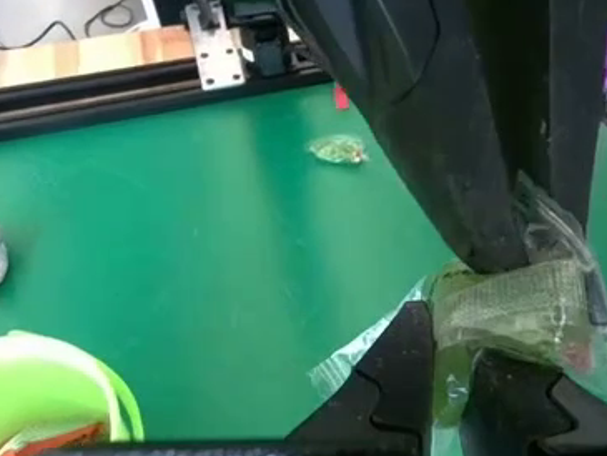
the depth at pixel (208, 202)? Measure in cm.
56 centimeters
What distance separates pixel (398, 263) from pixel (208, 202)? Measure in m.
0.20 meters
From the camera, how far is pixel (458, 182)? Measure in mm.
81 millimeters
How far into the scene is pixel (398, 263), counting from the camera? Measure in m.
0.49 meters
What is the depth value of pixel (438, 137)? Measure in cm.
8 centimeters
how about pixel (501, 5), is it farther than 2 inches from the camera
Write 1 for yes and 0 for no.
1
